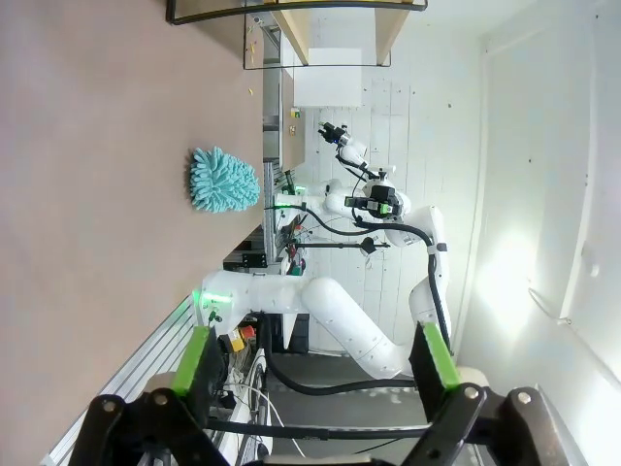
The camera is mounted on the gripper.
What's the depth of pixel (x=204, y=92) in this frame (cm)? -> 57.5
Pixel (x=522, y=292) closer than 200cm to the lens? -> no
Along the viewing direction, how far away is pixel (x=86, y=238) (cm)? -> 30.5
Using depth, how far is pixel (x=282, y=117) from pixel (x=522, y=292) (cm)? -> 275.3
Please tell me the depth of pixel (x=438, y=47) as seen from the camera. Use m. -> 3.229
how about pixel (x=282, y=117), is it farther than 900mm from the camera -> yes
